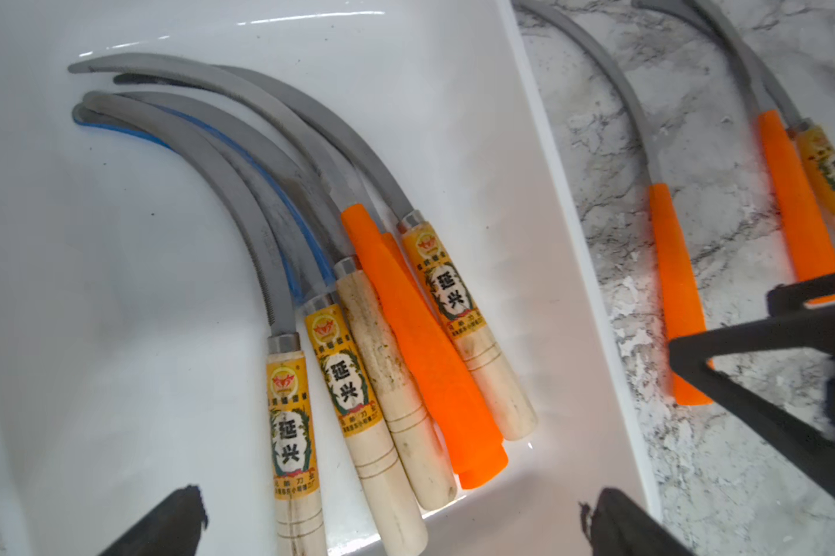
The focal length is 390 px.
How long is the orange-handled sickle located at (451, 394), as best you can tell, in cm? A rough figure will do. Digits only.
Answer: 15
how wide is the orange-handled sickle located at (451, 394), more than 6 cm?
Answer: No
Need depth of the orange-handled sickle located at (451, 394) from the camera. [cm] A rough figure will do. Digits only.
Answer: 20
